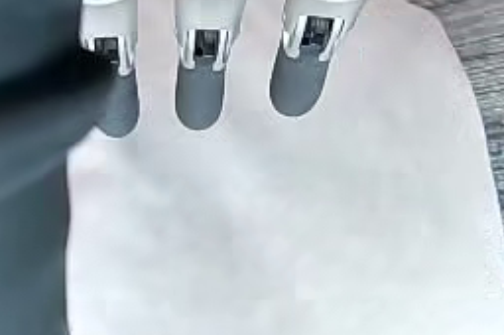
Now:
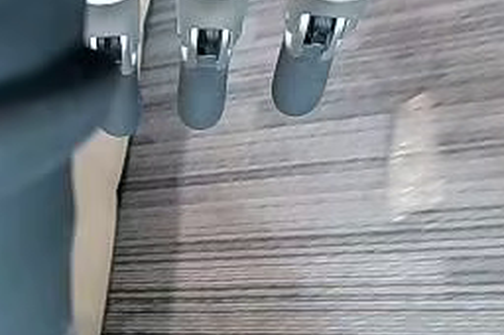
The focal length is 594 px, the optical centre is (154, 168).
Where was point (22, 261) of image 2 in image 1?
on the gripper
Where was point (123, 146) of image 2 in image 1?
out of view
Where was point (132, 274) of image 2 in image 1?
out of view
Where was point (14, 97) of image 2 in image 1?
on the gripper
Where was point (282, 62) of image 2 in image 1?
on the gripper
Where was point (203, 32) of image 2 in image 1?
on the gripper
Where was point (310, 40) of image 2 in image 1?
on the gripper
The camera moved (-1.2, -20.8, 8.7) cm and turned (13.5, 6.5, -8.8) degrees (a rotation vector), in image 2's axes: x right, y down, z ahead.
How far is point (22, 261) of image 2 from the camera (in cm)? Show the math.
Match in image 1: it moves with the camera, so can't triangulate
Depth ≈ 6.2 cm
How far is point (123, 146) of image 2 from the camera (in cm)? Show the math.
Match in image 1: out of view, so can't triangulate
Depth ≈ 60.4 cm
